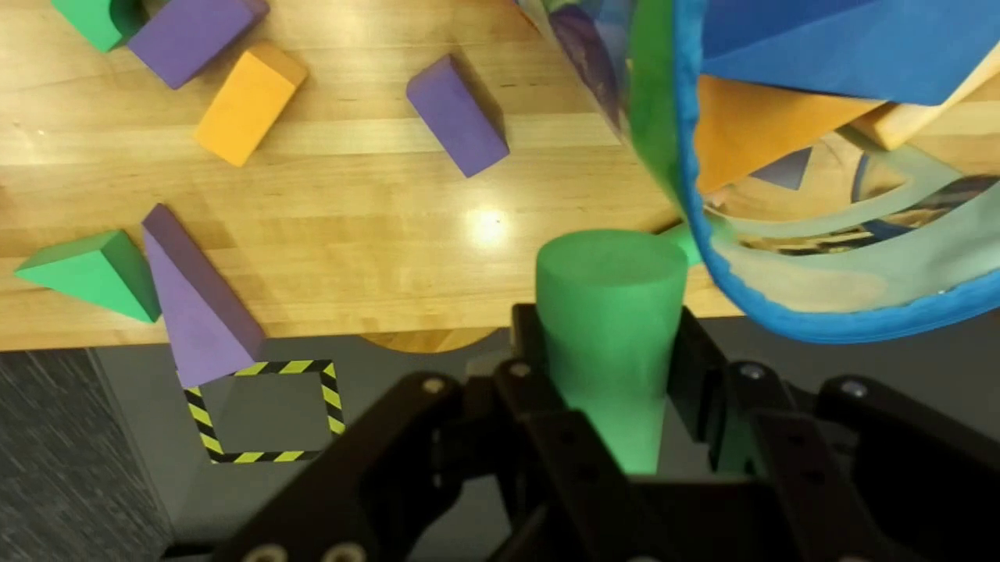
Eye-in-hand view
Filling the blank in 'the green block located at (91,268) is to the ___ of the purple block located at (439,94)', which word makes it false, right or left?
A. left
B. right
B. right
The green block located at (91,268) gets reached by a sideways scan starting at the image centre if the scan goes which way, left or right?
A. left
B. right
A. left
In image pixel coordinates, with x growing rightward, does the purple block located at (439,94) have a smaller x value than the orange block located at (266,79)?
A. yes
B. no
B. no
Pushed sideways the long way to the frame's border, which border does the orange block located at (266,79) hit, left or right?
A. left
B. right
B. right
